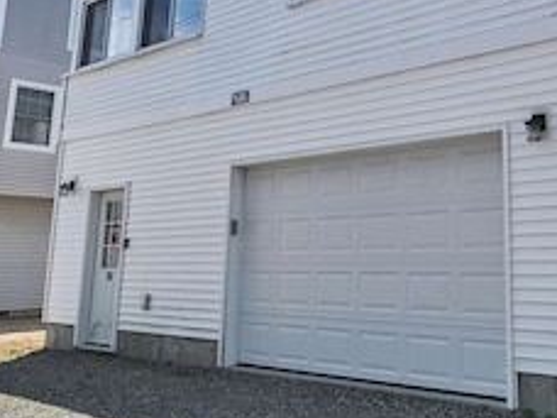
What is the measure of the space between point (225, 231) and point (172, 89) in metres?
2.50

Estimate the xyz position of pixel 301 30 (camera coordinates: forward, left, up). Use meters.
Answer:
(8.38, -0.29, 2.18)

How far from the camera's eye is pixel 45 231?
792 inches

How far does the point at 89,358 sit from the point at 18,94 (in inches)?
410

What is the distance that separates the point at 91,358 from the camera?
430 inches

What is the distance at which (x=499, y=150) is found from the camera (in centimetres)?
636

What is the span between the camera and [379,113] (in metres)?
7.31

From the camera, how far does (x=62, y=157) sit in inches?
493

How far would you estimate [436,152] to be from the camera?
6.97 meters

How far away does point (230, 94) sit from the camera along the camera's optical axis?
934cm

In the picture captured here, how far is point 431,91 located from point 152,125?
201 inches

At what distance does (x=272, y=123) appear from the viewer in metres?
8.68

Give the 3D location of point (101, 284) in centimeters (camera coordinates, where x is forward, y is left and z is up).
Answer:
(1162, 250, -103)

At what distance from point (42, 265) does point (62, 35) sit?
598 cm

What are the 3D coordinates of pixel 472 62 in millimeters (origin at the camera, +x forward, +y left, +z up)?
(6385, -1868, 1419)

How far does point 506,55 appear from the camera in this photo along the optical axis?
20.0 ft
